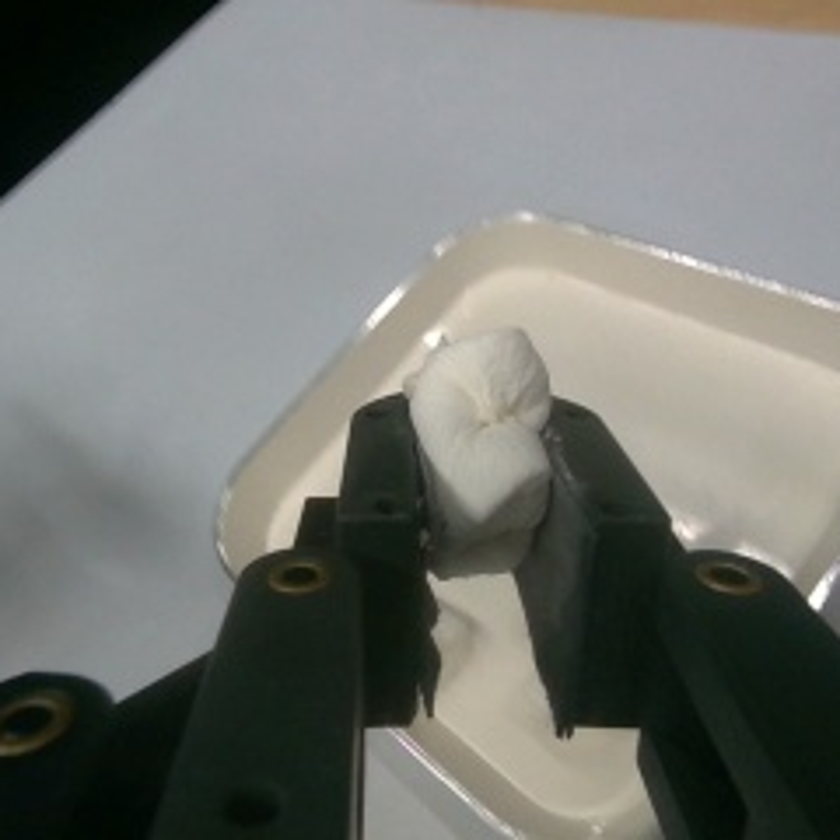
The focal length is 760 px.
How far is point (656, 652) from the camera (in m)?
0.076
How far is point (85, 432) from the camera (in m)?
0.300
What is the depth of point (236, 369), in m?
0.289
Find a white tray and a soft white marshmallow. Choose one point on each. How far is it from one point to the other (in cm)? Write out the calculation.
White tray: at (754, 386), depth ≈ 20.6 cm
Soft white marshmallow: at (481, 383), depth ≈ 10.2 cm
Offset across the image ≈ 8.6 cm
Depth offset = 20.6 - 10.2 = 10.4 cm
Straight-line distance = √(offset across the image² + depth offset²) = √(8.6² + 10.4²) = 13.5 cm
